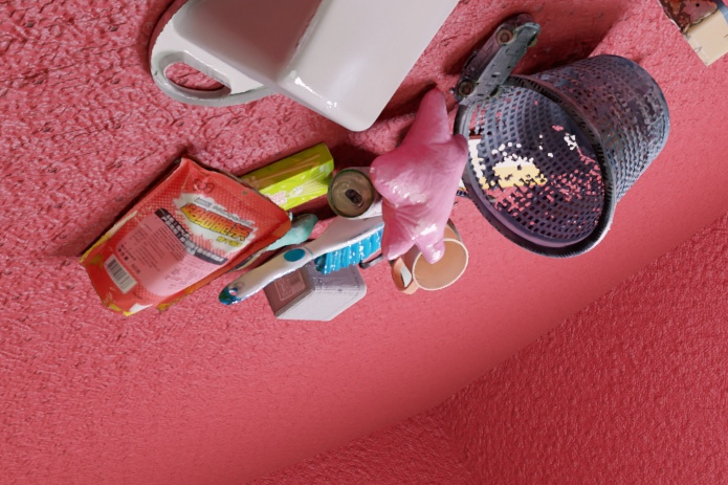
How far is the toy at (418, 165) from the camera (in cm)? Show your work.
Edges: (437, 87), (391, 260)
Real size ~ 19.5 cm
Apparent size = sqrt((437 - 391)**2 + (260 - 87)**2) = 179 px
Focal length ~ 960 px
Distance from the camera = focal length * real size / apparent size = 960 * 19.5 / 179 = 104.6 cm
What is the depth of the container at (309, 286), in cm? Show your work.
Edges: (274, 315), (360, 269)
Real size ~ 13.2 cm
Apparent size = sqrt((360 - 274)**2 + (315 - 269)**2) = 98 px
Distance from the camera = focal length * real size / apparent size = 960 * 13.2 / 98 = 129.3 cm
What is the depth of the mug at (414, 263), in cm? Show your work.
Edges: (398, 288), (464, 242)
Real size ~ 12.1 cm
Apparent size = sqrt((464 - 398)**2 + (288 - 242)**2) = 80 px
Distance from the camera = focal length * real size / apparent size = 960 * 12.1 / 80 = 145.2 cm
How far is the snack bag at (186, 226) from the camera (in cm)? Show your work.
Edges: (113, 311), (245, 184)
Real size ~ 18.4 cm
Apparent size = sqrt((245 - 113)**2 + (311 - 184)**2) = 183 px
Distance from the camera = focal length * real size / apparent size = 960 * 18.4 / 183 = 96.5 cm
